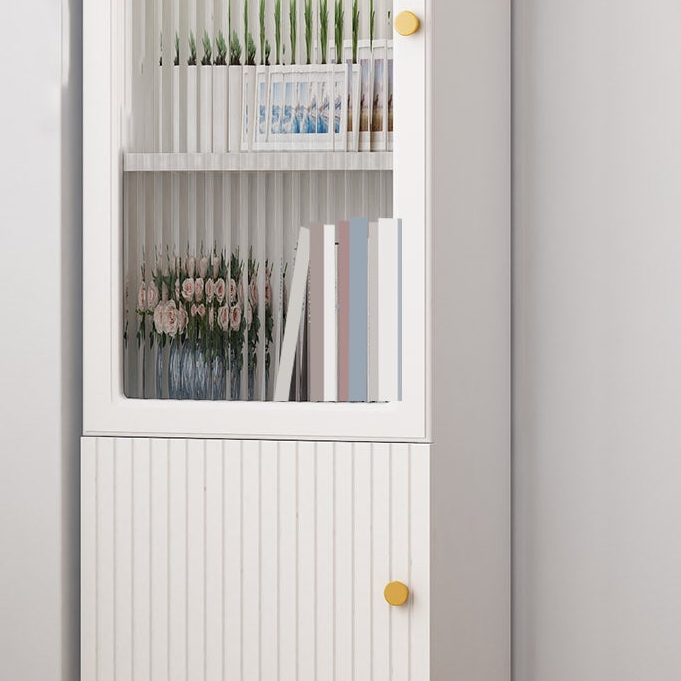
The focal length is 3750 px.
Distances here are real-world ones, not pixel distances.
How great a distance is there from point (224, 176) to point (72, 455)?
1.65ft

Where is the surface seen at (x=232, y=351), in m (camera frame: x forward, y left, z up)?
(5.84, 0.17, -0.02)

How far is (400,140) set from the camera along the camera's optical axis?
5.70m

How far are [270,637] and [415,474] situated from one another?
348 millimetres

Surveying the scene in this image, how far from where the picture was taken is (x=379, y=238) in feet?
18.8

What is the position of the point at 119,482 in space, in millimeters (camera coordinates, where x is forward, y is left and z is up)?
(5847, 344, -221)

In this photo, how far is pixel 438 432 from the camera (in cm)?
570

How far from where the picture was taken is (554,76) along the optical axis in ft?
20.4

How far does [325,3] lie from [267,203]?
12.8 inches

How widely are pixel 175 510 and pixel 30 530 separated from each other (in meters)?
0.25

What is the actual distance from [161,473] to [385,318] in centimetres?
43

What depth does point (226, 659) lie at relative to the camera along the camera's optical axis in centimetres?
577

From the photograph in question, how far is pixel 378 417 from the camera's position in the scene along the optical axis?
568cm

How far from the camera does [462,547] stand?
585cm

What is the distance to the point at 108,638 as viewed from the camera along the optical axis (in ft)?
19.2

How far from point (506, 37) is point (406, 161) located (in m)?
0.54

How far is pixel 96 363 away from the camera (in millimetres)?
5864

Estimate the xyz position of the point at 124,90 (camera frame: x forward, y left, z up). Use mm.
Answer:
(5876, 339, 392)
